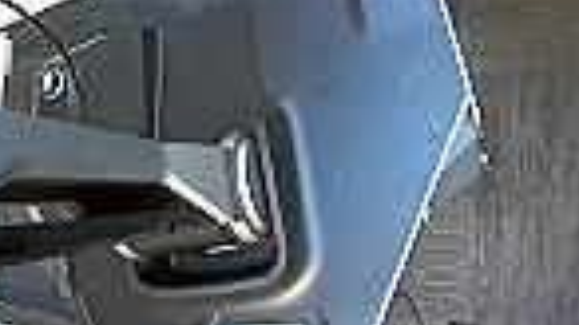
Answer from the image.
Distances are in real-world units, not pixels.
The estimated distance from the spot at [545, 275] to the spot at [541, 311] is 64 mm.
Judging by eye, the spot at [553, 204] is 654 mm from the camera.
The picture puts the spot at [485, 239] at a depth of 659 mm.
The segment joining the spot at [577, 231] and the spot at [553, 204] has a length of 60 mm.
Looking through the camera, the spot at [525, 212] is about 653 mm away.
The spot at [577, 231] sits 640 mm from the camera.
